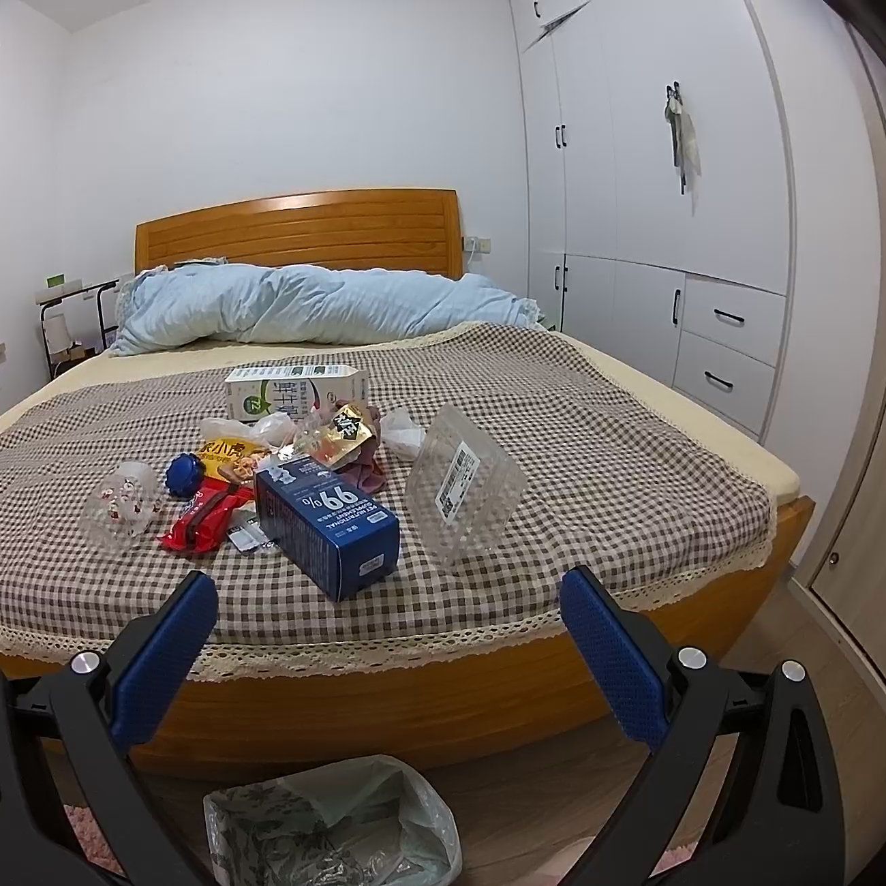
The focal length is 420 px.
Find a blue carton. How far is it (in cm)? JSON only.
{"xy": [325, 524], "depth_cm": 32.8}
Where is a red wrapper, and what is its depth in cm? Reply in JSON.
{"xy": [200, 530], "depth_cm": 37.7}
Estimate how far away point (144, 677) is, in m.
0.079
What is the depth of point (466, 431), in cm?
39.4
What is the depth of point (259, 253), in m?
2.011
